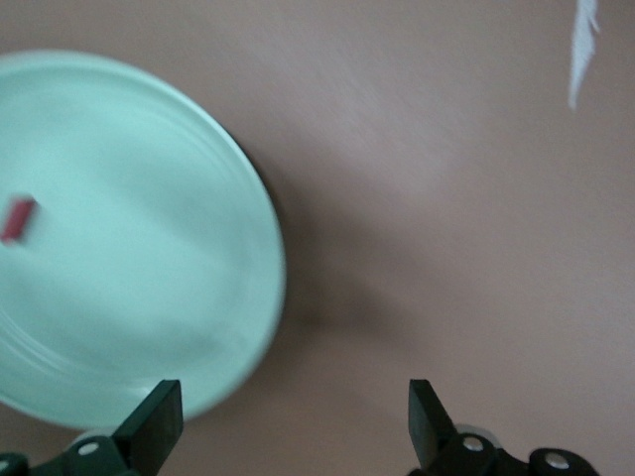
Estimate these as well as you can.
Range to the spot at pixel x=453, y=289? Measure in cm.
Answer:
23.1
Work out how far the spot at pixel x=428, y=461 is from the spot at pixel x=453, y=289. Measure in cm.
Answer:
13.0
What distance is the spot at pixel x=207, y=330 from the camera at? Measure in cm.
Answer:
22.7
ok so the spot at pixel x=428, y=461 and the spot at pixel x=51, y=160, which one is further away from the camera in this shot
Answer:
spot at pixel x=51, y=160
